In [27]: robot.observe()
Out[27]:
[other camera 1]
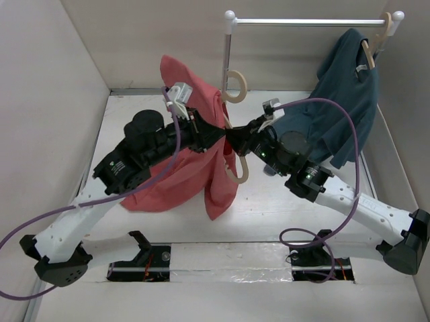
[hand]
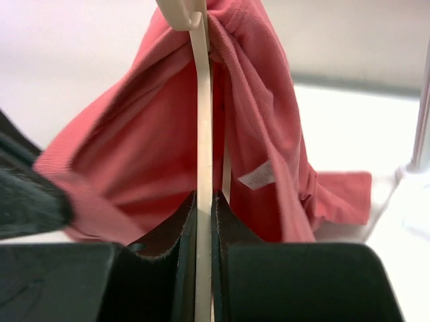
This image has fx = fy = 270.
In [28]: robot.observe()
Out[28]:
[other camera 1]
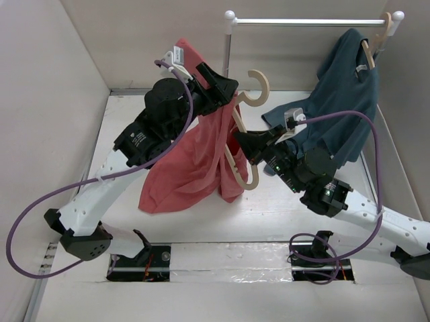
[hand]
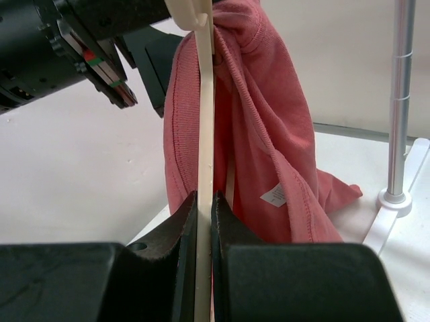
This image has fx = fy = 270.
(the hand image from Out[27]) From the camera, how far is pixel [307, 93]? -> It's about 732 millimetres away.
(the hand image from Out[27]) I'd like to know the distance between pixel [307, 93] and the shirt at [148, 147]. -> About 681 millimetres, straight-line.
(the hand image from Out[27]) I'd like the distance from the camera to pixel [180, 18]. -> I'd estimate 102 millimetres.
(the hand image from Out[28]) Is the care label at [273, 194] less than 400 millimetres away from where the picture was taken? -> yes
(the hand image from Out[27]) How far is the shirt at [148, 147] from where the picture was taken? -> Its depth is about 145 millimetres.
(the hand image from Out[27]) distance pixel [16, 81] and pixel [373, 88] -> Best guess: 793 millimetres.
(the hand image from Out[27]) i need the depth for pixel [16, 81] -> Roughly 535 millimetres.
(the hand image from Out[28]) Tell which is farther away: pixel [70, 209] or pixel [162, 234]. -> Pixel [70, 209].
